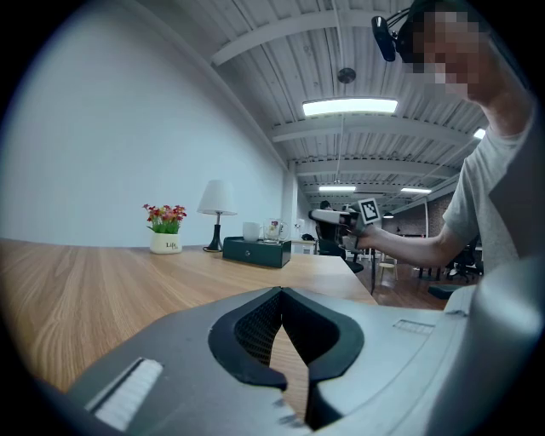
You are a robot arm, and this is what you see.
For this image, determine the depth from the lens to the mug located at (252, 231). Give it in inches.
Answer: 21.0 inches
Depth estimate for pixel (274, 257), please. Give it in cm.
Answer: 42.0 centimetres
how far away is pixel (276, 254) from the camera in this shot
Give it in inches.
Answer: 16.5 inches
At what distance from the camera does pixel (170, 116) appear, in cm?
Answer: 63.9 centimetres
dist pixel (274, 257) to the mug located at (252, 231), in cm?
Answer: 16.6 centimetres
